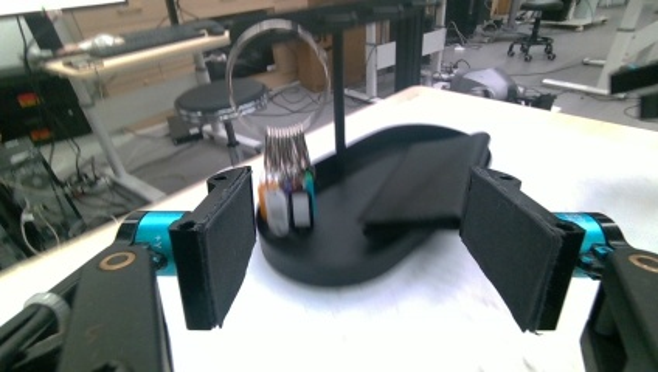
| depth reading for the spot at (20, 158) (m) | 1.3 |
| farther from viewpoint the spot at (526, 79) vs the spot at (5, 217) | spot at (526, 79) |
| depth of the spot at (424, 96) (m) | 0.7 |
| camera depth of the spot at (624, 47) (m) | 2.0 |
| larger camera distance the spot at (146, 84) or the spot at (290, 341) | spot at (146, 84) |
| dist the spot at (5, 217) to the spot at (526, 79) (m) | 3.1 |
